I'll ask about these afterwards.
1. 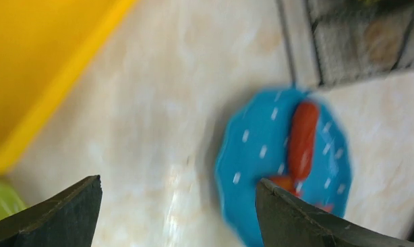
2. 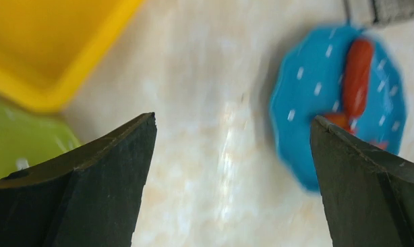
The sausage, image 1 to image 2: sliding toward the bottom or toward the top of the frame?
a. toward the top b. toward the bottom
a

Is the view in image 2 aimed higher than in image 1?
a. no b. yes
a

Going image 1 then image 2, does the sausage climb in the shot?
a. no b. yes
b

